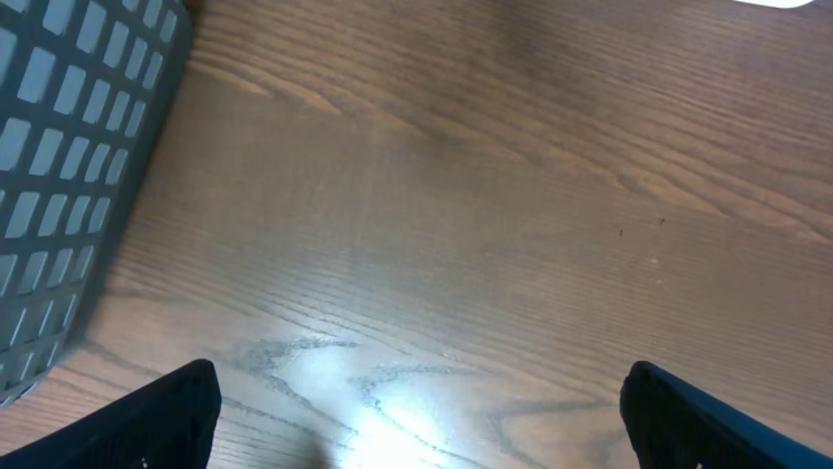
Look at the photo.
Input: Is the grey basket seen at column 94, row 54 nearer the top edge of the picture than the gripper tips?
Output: yes
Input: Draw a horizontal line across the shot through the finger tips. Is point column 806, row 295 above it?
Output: yes
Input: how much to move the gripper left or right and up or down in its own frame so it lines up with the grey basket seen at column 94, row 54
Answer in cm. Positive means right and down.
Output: -19, -6
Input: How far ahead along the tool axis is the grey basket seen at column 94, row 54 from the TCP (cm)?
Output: 19
